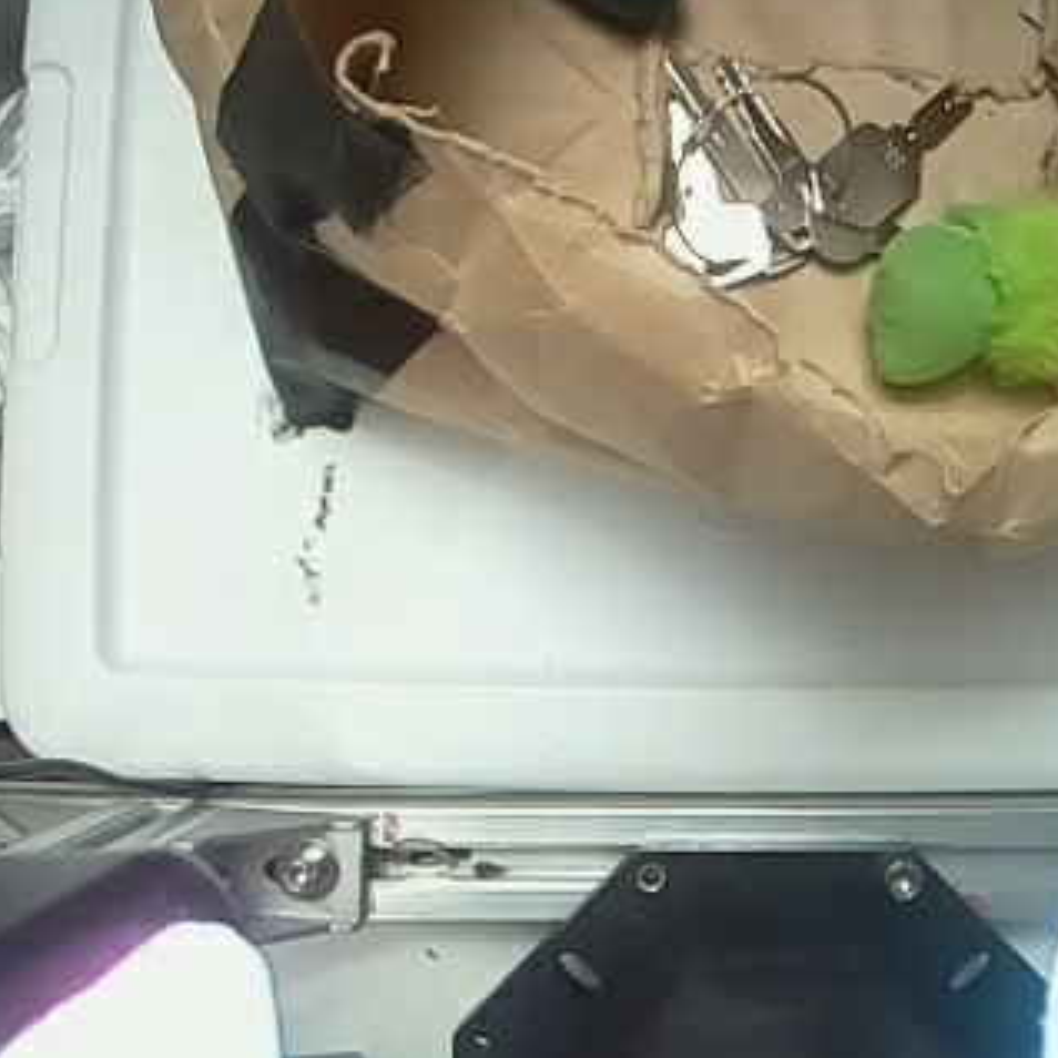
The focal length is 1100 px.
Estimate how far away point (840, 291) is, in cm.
27.9
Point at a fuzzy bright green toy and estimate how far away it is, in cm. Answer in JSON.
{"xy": [1029, 287], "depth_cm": 24.8}
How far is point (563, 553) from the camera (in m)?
0.277
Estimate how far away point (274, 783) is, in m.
0.280
